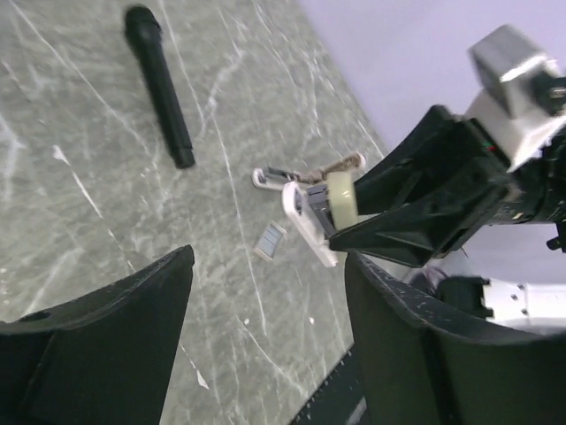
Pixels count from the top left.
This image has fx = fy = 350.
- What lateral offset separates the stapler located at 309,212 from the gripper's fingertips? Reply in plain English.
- The off-center distance of the stapler located at 309,212 from the gripper centerline is 1.0 inches right.
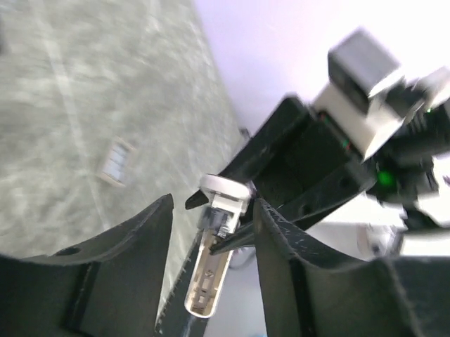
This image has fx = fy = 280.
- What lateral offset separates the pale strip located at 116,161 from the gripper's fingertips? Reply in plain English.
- The off-center distance of the pale strip located at 116,161 from the gripper centerline is 5.0 inches left.
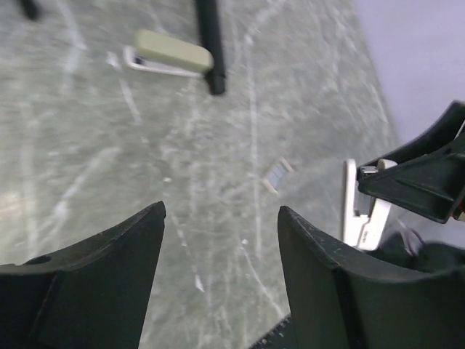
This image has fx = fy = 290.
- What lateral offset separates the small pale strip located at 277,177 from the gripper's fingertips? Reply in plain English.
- The off-center distance of the small pale strip located at 277,177 from the gripper centerline is 3.0 inches right.
